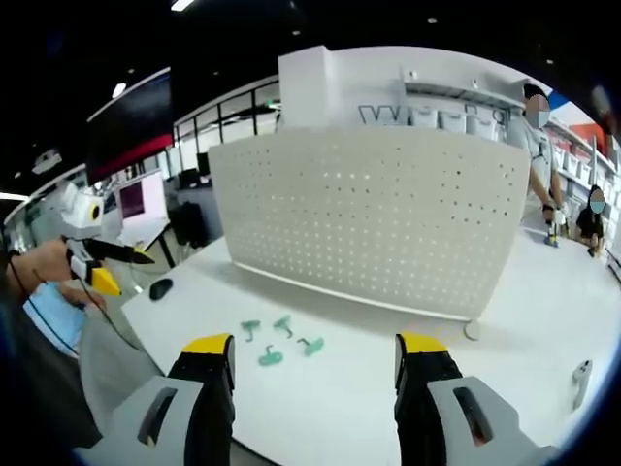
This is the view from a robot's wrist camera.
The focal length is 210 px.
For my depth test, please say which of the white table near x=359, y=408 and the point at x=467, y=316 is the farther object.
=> The point at x=467, y=316, I'd say.
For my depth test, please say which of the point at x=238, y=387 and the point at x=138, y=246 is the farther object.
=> The point at x=138, y=246, I'd say.
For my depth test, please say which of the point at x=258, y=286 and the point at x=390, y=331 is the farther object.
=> The point at x=258, y=286, I'd say.
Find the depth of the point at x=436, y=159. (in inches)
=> Roughly 10 inches.
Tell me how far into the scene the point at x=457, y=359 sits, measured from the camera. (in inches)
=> Maybe 11 inches.
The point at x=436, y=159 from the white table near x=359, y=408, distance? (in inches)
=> Around 16 inches, point to point.
